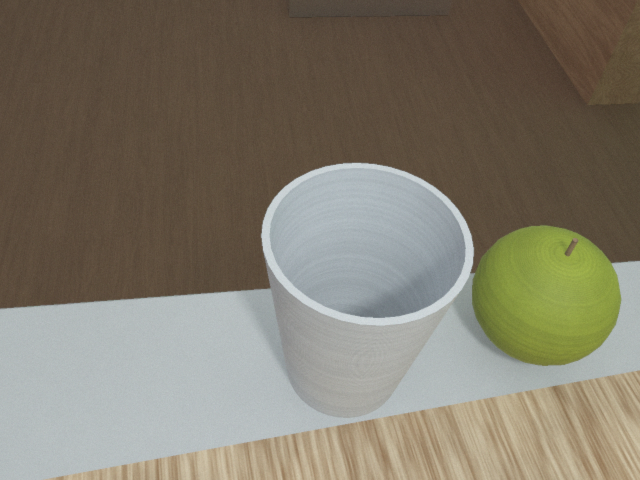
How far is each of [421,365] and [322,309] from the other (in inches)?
4.76

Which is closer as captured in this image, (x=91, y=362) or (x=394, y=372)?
(x=394, y=372)

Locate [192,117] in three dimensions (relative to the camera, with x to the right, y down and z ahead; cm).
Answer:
(-35.1, -33.7, 172.5)

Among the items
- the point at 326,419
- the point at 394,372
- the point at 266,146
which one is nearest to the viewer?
the point at 394,372

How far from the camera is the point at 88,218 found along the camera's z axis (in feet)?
4.799

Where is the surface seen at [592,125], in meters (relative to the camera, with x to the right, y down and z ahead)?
(0.794, -0.334, 1.825)

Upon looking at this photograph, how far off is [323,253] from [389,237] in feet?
0.105

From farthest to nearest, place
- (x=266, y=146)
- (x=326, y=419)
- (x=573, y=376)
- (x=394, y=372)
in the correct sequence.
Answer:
(x=266, y=146) > (x=573, y=376) > (x=326, y=419) > (x=394, y=372)

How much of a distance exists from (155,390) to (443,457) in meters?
0.139

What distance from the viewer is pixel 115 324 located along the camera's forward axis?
32.2 centimetres

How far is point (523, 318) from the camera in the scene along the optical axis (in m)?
0.285

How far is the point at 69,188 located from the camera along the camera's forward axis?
152.0 cm

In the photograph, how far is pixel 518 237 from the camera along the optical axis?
11.90 inches

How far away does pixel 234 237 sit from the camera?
57.32 inches

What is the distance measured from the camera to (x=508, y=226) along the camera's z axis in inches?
60.59

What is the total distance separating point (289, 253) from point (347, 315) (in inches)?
2.56

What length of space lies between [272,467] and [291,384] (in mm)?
41

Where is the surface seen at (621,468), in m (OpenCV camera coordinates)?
(0.140, 0.106, 0.290)

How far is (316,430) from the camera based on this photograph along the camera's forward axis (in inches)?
11.49

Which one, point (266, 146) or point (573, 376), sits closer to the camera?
point (573, 376)

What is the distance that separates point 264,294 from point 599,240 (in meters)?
1.387

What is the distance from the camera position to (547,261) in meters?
0.286
